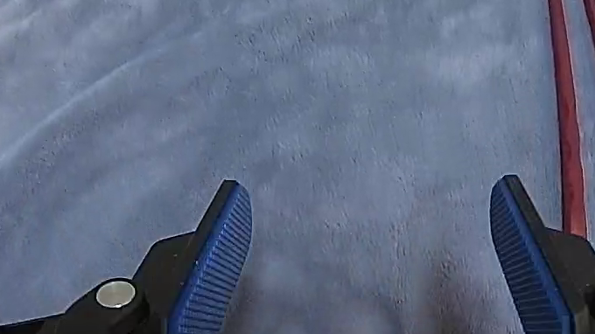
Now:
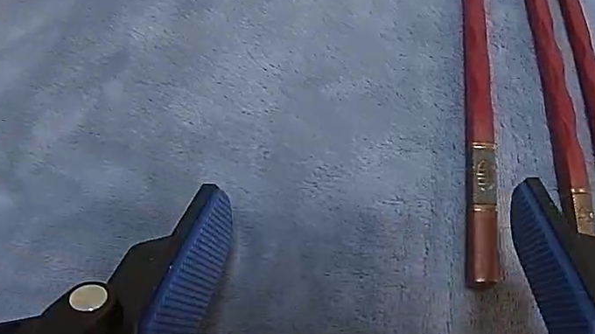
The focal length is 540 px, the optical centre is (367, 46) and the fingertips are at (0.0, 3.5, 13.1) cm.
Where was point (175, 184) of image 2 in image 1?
[328, 274]
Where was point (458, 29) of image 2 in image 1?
[555, 140]
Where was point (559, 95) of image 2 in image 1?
out of view
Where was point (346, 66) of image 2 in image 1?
[466, 175]
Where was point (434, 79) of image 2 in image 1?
[537, 185]
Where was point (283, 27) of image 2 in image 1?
[412, 141]
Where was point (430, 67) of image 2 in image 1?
[534, 175]
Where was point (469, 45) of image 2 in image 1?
[565, 154]
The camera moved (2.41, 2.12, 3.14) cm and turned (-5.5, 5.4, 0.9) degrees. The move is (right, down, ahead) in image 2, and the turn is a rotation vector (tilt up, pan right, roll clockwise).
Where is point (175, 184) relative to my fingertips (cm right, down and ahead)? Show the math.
Same point in image 1: (328, 274)
Lens distortion: too large to triangulate
Depth ≈ 13.3 cm
Right of the camera ≈ -5.1 cm
Down from the camera ≈ 3.6 cm
From the fingertips = (right, down, depth) - fingertips = (-5.1, 3.6, 13.3) - (0.0, 3.5, 13.1) = (-5.1, 0.1, 0.2) cm
Would the fingertips close on that exact spot? no
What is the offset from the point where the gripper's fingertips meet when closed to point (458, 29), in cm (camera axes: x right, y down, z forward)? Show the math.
Same point in image 1: (555, 140)
Lens distortion: too large to triangulate
Depth ≈ 17.2 cm
Right of the camera = (x - centre x) × depth / focal length = (458 - 367) × 17.2 / 540 = 2.9 cm
Down from the camera = (y - centre y) × depth / focal length = (29 - 46) × 17.2 / 540 = -0.5 cm
From the fingertips = (right, down, depth) - fingertips = (2.9, -0.5, 17.2) - (0.0, 3.5, 13.1) = (2.9, -4.0, 4.1) cm
Would the fingertips close on that exact spot? no
